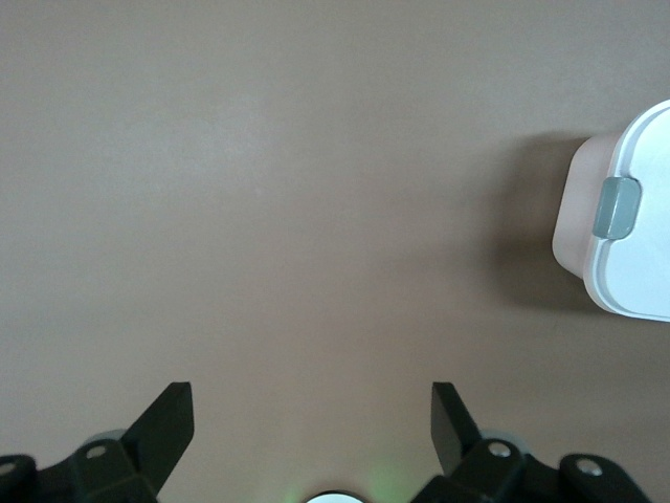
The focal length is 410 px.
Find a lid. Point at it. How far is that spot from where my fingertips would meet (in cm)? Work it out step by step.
Where the fingertips would meet: pixel (312, 409), depth: about 16.4 cm
Lid: pixel (626, 269), depth: about 44.1 cm
Forward = object depth - fingertip depth = 44.1 - 16.4 = 27.7 cm
Right of the fingertips: about 32.7 cm
Down from the fingertips: about -4.7 cm
Straight-line distance = sqrt(forward^2 + right^2 + down^2) = sqrt(27.7^2 + 32.7^2 + (-4.7)^2) = 43.1 cm
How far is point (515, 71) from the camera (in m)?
0.539
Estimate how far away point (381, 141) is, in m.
0.563
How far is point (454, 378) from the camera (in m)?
0.629
